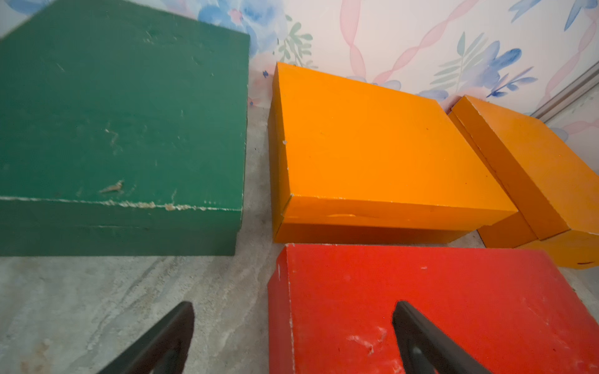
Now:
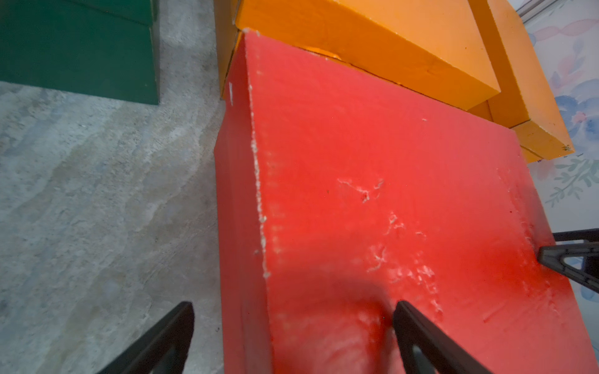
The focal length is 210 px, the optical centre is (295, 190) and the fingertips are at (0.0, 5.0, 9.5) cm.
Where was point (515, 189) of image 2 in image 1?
[558, 319]
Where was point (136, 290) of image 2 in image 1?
out of view
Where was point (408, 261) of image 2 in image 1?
out of view
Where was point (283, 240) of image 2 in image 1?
out of view
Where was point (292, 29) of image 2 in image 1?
[317, 211]
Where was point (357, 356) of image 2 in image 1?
out of view
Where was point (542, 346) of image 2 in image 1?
out of view
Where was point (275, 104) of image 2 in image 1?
[304, 289]
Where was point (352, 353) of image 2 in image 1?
out of view
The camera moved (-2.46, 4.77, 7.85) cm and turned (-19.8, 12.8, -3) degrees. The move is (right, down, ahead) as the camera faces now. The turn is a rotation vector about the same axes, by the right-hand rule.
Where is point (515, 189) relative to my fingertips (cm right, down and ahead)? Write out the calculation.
Same point in image 1: (558, 319)
Lens distortion: small
With the camera's turn undone = (558, 319) rotated by (19.8, -12.8, 3) degrees = (438, 228)
Parallax in x = 438 - 515 = -77 px
Pixels from centre = 438 - 295 = 143 px
Depth = (focal length * move right - pixels from centre * move ahead) / parallax = (210 * (-2.46) - 143 * 7.85) / (-77) = (-516.6 - 1122.55) / (-77) = -1639.15 / (-77) = 21.3 cm
Right of the camera = (x - centre x) * depth / focal length = (515 - 295) * 21.3 / 210 = 22.3 cm
Down from the camera = (y - centre y) * depth / focal length = (189 - 190) * 21.3 / 210 = -0.1 cm
Offset = (right, down, depth) - fingertips = (22.3, -0.1, 21.3) - (0.0, 5.0, 9.5) = (22.3, -5.1, 11.8) cm
Between the fingers? no
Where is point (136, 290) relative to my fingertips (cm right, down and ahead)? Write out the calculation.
Same point in image 1: out of view, so can't triangulate
Estimated depth: about 14.5 cm
Right of the camera: about -11.0 cm
Down from the camera: about 6.4 cm
Offset = (right, down, depth) - fingertips = (-11.0, 6.4, 14.5) - (0.0, 5.0, 9.5) = (-11.0, 1.4, 5.0) cm
Between the fingers? no
